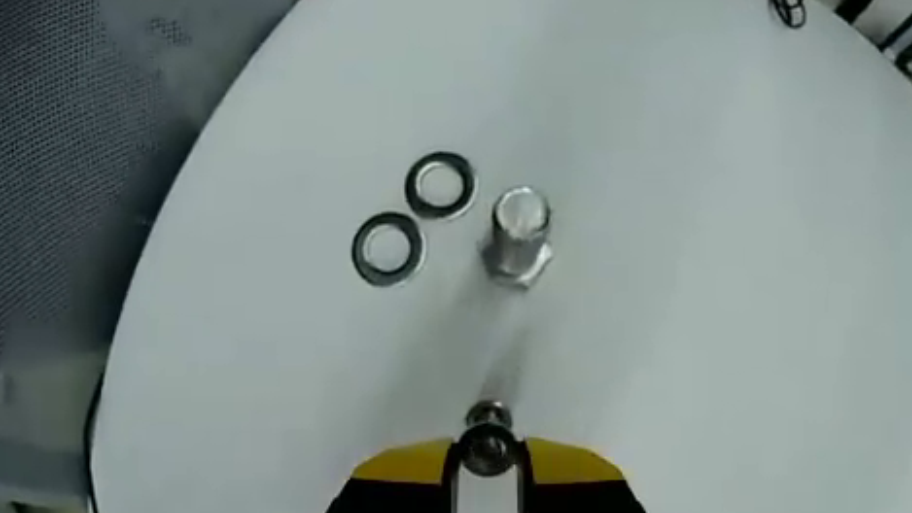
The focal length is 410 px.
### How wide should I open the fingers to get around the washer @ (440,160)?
3.4 centimetres

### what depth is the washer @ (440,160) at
20.1 centimetres

